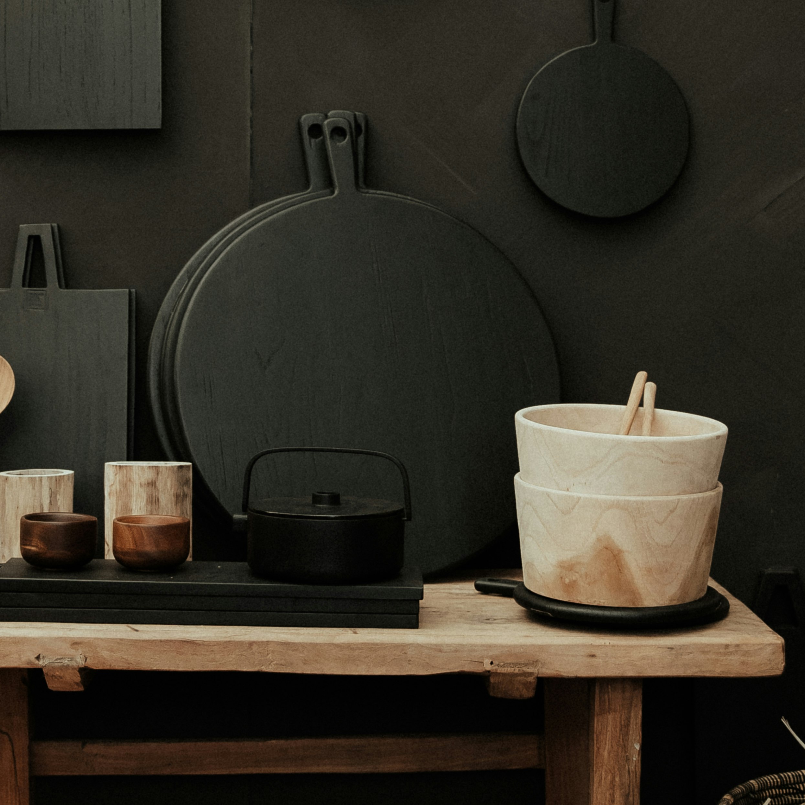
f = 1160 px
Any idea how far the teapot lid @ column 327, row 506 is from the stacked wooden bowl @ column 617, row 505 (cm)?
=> 31.3 cm
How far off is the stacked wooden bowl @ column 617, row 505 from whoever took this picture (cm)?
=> 121.6 cm
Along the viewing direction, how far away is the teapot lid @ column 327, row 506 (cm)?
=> 129.3 cm
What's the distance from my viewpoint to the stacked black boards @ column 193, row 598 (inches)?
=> 50.1 in
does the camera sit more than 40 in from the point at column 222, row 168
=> yes
